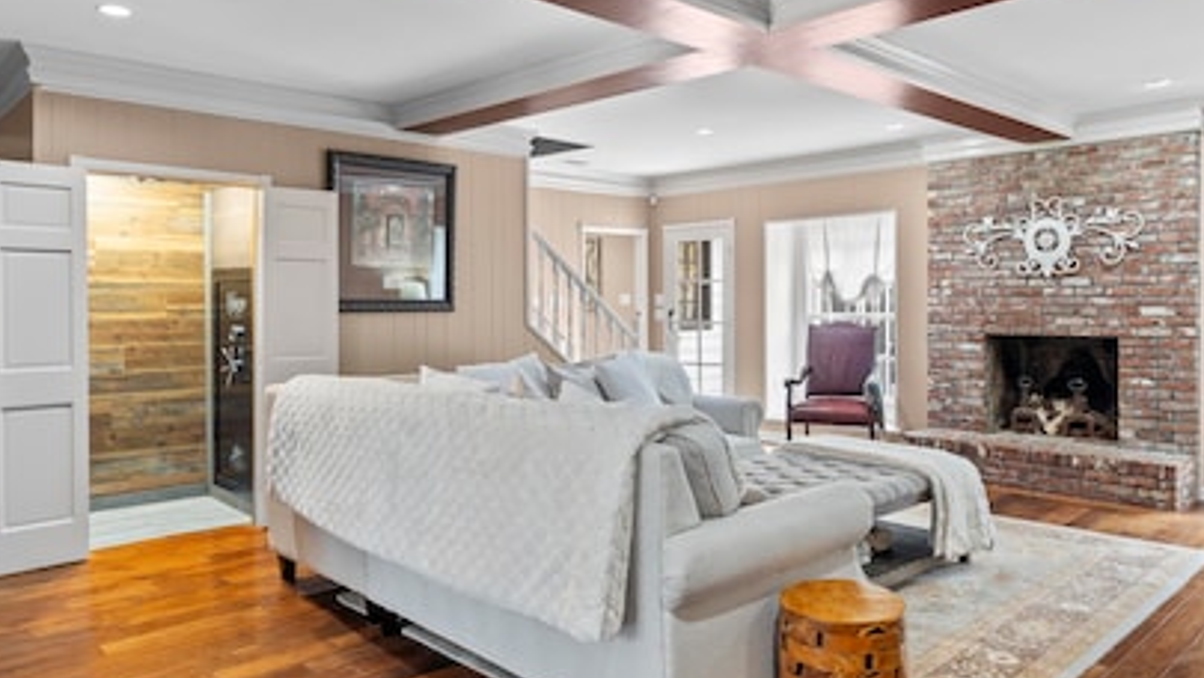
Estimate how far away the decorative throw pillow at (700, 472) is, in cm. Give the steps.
Edge pixels: (683, 421), (733, 513)
Actual span ≈ 30.2 cm
Apparent span = sqrt((733 - 683)^2 + (513 - 421)^2) = 105 px
Focal length ≈ 900 px
Depth = focal length * actual span / apparent span = 900 * 30.2 / 105 = 258.9 cm
